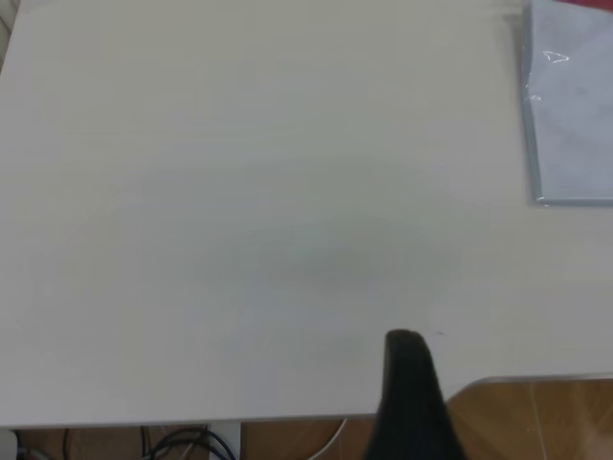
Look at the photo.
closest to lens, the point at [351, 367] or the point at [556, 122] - The point at [351, 367].
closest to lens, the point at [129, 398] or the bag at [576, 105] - The point at [129, 398].
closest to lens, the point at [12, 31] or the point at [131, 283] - The point at [131, 283].
